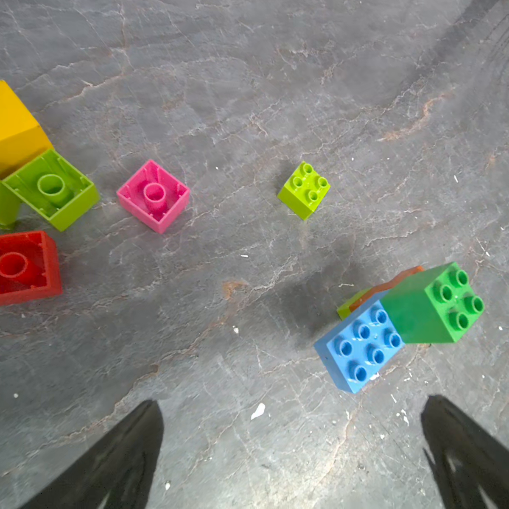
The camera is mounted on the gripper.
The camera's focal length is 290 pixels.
Which way does the green square lego brick at pixel (51,186) slide in the picture if it's pulled toward the blue brick at pixel (356,348), right or left?
Answer: Right.
Would shifting the gripper to the right, as the camera sees it, shrink its sideways misalignment with the blue brick at pixel (356,348)?
Answer: Yes.
Which piece, right or left, would the green square lego brick at pixel (51,186) land in if the picture were sliced top to bottom at a point between the pink brick at pixel (155,197) and the green square lego brick at pixel (51,186)?
Answer: Left.
Viewed upside down, would the blue brick at pixel (356,348) look lower in the photo than the pink brick at pixel (155,197)?
Answer: No.
